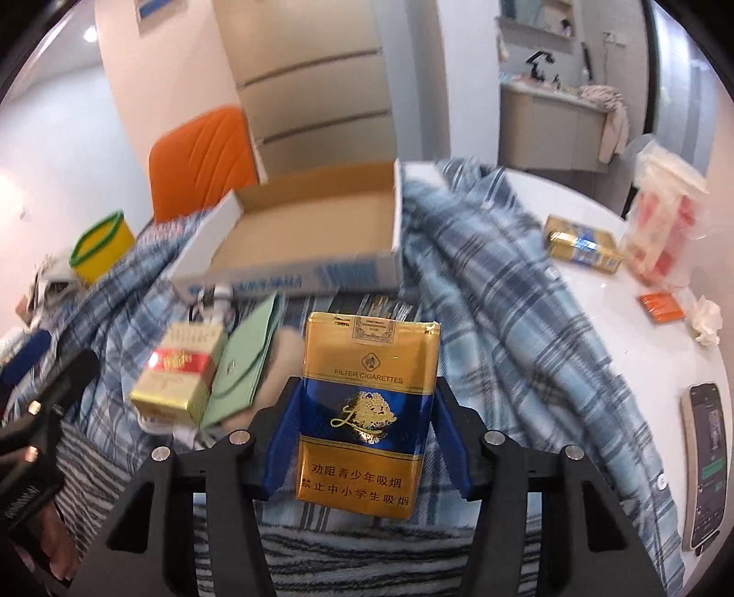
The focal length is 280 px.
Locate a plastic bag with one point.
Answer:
(661, 220)

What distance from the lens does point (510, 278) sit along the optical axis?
0.18m

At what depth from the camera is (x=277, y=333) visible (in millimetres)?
171

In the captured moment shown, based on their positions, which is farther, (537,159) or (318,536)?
(537,159)

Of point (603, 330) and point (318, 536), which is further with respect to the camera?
point (603, 330)

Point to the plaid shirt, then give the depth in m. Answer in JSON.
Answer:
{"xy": [504, 294], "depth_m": 0.177}

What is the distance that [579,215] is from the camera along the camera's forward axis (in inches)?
11.05

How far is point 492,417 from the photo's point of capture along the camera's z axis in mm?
148

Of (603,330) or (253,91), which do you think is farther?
(253,91)

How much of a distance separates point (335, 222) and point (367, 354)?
0.780 ft

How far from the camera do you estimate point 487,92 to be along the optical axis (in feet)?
2.66

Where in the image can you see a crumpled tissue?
[708,318]

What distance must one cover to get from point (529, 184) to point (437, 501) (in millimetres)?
415

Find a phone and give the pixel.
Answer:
(707,464)

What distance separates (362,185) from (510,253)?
0.706 feet

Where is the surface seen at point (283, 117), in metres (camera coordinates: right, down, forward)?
(-0.294, -0.677, 0.793)

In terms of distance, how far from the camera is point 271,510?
131 millimetres

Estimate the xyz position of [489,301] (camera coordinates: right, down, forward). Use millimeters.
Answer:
(86, -6, 184)

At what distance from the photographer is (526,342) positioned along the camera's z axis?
15.2cm

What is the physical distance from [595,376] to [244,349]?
225 mm

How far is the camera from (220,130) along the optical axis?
415mm
